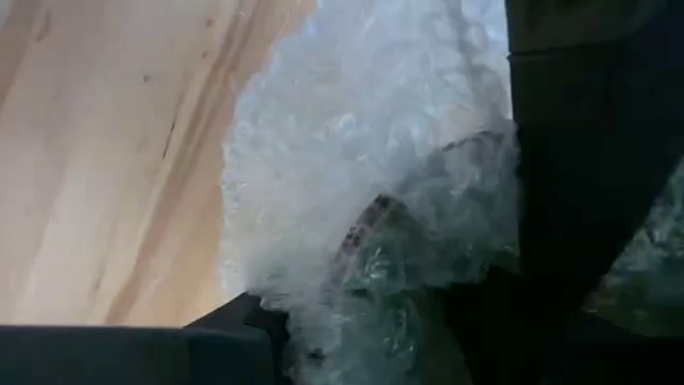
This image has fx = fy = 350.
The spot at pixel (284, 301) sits 68 millimetres from the camera.
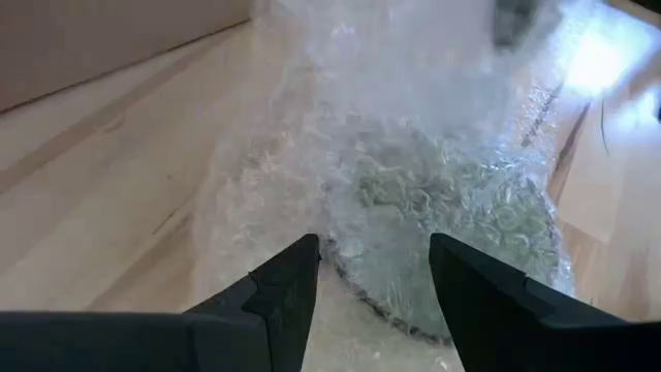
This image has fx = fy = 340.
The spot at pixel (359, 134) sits 241 millimetres from the camera.
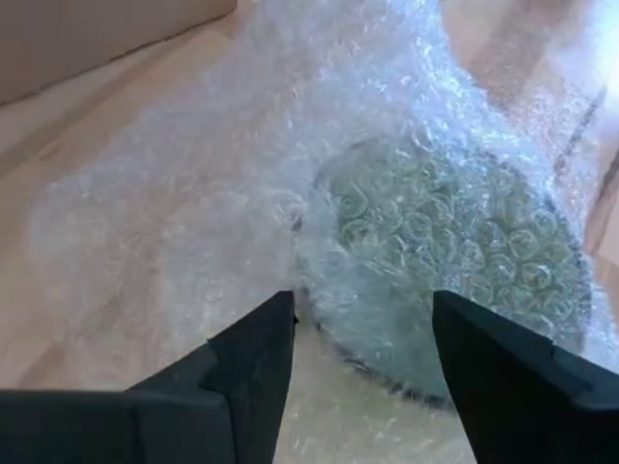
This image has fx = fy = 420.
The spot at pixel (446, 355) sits 94 millimetres from the camera.
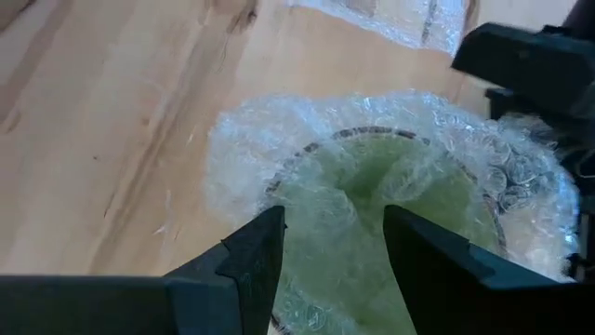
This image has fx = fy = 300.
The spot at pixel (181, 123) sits 203 millimetres from the camera.
